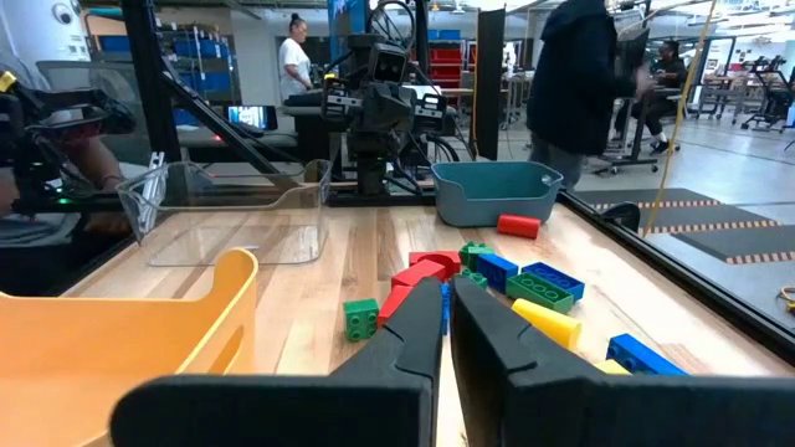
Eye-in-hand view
Imagine sliding the blue brick at [498, 268] to where the yellow block at [562, 328] is: how far left/right, up/down and forward/back does it go, by the camera's axes?

Right 0.033 meters / down 0.043 meters / back 0.102 meters

Which way — right or left — should the gripper move to back off from the blue block at [539, 268]?

Left

Does a forward move of 0.8 meters take the gripper's fingertips past the blue block at [539, 268]? Write 1 for yes and 0 for no.

1

